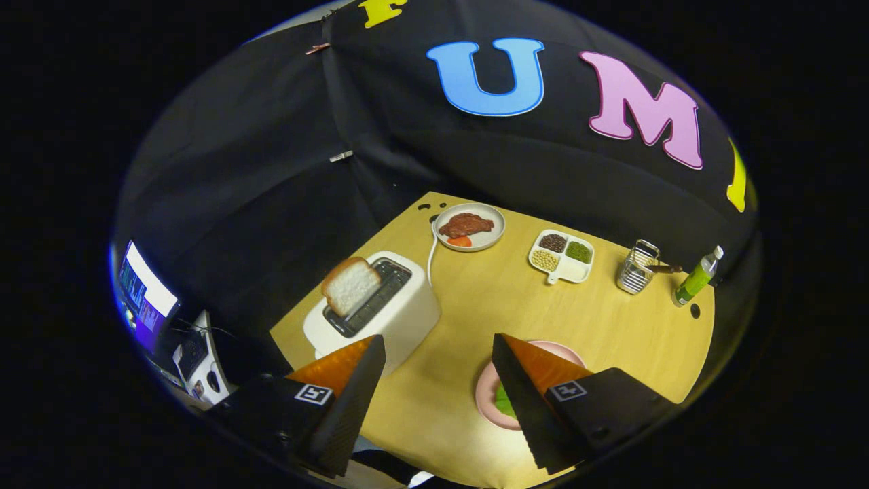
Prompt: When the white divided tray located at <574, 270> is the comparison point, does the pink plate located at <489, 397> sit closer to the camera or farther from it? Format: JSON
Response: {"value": "closer"}

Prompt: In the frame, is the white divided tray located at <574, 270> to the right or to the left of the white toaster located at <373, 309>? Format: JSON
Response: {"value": "right"}

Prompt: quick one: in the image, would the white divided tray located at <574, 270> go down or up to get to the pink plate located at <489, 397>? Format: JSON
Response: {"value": "down"}

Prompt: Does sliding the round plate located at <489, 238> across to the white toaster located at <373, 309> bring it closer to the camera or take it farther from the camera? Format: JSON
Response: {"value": "closer"}

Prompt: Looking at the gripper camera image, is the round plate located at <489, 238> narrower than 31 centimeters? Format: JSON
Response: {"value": true}

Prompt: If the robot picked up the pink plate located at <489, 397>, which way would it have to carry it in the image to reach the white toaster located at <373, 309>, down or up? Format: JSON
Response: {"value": "up"}

